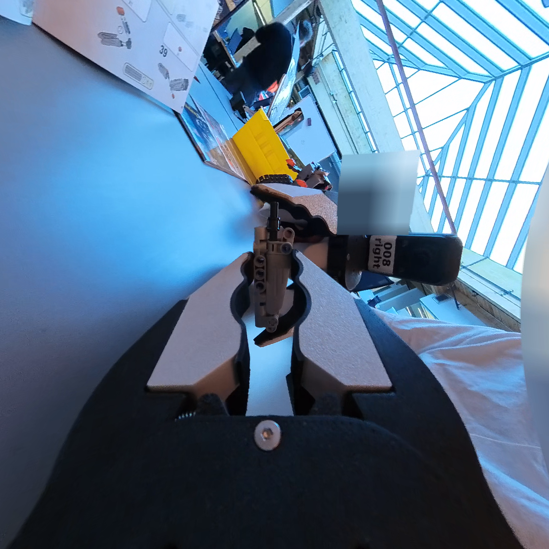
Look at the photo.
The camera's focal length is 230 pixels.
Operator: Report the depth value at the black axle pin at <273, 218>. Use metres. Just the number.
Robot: 0.134
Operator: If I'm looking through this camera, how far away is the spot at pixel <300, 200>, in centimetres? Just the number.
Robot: 15.3
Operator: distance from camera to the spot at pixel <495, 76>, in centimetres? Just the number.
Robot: 496.7
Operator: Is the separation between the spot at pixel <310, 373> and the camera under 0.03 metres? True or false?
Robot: false
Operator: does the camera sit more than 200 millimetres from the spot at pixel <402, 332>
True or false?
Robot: true
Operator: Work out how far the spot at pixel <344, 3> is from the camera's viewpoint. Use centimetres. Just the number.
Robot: 472.8
